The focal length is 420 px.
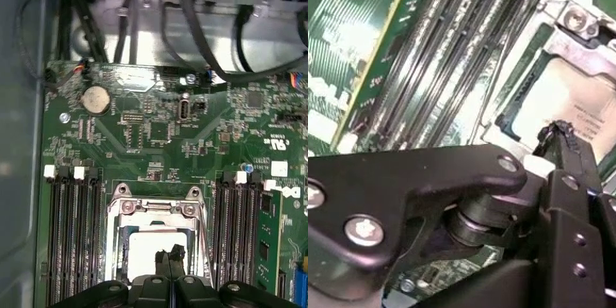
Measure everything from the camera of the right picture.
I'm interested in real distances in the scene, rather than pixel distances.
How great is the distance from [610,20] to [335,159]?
12.3 cm

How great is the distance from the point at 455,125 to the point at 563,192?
9.2cm

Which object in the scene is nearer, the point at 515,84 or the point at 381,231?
the point at 381,231

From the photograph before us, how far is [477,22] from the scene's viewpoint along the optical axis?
176 mm

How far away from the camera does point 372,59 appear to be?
15.9 centimetres

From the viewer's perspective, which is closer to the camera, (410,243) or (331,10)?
(410,243)

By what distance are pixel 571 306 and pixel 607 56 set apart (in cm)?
11.9

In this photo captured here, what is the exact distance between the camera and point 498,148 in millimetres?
123

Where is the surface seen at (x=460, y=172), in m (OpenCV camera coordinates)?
(0.000, 0.005, 0.105)

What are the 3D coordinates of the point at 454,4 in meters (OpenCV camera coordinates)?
(-0.002, -0.059, 0.174)

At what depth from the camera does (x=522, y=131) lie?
18.7 cm

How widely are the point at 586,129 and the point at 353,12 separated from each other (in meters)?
0.109

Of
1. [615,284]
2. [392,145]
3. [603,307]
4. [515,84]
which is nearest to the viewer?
[603,307]

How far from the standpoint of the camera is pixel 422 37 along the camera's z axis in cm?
18.2

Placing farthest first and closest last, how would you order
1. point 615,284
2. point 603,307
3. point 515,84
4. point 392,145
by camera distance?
point 392,145
point 515,84
point 615,284
point 603,307

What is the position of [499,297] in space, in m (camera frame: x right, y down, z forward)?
(0.007, 0.027, 0.078)

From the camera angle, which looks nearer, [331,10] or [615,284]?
[615,284]

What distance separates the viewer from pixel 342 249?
71 millimetres

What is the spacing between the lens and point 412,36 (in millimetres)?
183

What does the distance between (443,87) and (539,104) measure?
1.67 inches

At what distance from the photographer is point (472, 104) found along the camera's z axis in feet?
0.629

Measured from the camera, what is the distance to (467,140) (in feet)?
0.658

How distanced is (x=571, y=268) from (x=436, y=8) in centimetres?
12.8
